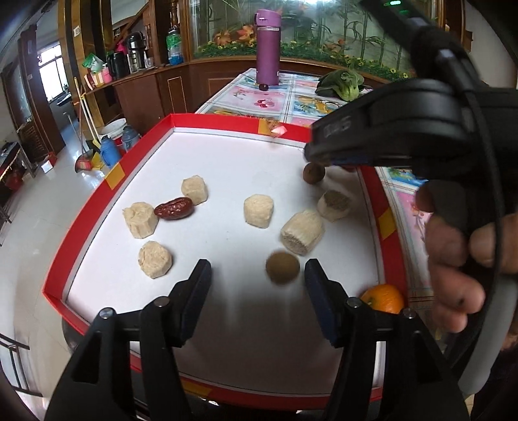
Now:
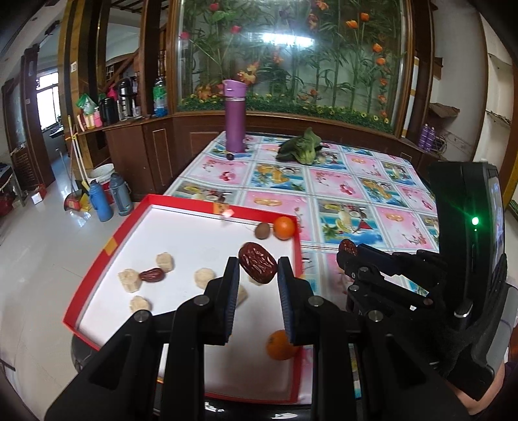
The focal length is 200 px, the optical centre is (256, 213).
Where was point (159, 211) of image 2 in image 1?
[183, 134]
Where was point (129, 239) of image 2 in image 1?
[143, 168]
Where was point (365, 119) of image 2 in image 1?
[394, 75]
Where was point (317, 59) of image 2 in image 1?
[345, 10]
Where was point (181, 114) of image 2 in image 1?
[197, 61]
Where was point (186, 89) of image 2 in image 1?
[202, 37]
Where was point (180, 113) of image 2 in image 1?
[197, 60]
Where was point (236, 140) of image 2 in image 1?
[269, 73]
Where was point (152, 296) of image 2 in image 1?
[174, 242]
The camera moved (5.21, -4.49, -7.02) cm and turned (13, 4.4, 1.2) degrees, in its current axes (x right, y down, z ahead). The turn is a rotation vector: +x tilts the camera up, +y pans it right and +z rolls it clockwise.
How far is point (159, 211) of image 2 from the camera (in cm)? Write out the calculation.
In image 1: (183, 134)
Lens distortion: too large to triangulate
Depth by eye: about 32.5 cm
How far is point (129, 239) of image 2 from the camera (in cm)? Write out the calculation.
In image 1: (143, 168)
Lens distortion: too large to triangulate
Depth by eye: about 26.6 cm
